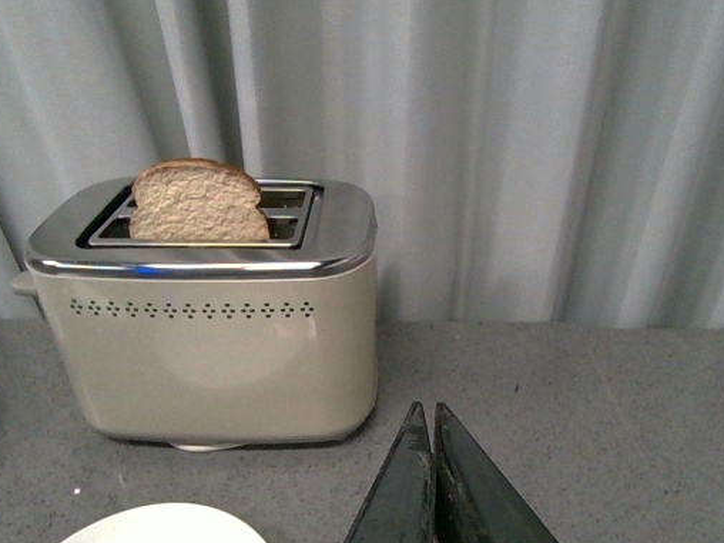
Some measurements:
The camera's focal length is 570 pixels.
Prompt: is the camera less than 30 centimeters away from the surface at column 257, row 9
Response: No

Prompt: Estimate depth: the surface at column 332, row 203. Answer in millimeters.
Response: 460 millimeters

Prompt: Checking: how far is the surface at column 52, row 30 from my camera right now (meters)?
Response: 0.483 meters

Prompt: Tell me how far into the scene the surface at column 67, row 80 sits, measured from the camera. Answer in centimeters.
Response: 50.4 centimeters

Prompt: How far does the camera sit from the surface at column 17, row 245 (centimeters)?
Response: 63.0 centimeters

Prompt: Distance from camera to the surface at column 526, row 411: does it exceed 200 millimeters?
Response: Yes

